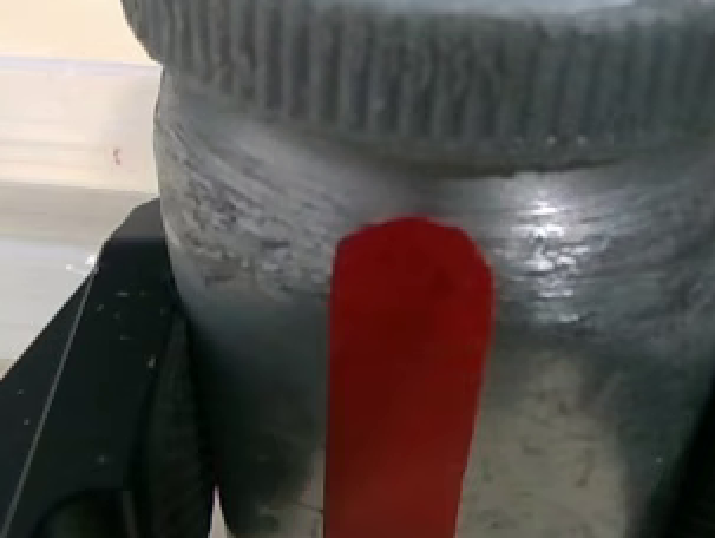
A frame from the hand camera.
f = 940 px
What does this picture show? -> It shows a close-up of a worn grey cylindrical container with a ridged rim and a red strip on its front.
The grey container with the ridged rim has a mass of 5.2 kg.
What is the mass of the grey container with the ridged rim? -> 5.2 kg
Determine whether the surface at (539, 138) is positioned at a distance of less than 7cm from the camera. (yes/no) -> yes
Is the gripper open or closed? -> It looks at least partly open, with black parts on either side of the container.
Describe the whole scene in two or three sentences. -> A scuffed grey, metallic-looking cylindrical container with a ridged rim fills most of the view, and a red strip with a rounded top runs up its front. Black parts, likely of the gripper, show at the lower left and at the right edge. The background on the left is pale, in cream and white.
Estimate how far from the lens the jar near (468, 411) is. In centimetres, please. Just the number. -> 6.1
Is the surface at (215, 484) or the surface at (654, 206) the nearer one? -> surface at (654, 206)
